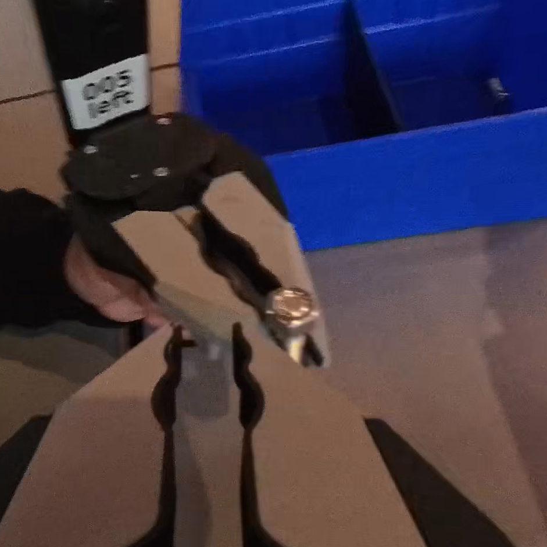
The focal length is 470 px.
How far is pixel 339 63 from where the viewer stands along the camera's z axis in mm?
487

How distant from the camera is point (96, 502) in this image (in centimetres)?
6.6

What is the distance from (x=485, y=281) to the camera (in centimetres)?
36.6

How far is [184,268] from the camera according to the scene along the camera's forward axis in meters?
0.187

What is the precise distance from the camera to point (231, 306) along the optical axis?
0.174 metres

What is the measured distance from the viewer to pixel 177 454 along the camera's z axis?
0.284m

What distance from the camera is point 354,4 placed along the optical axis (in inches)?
17.99
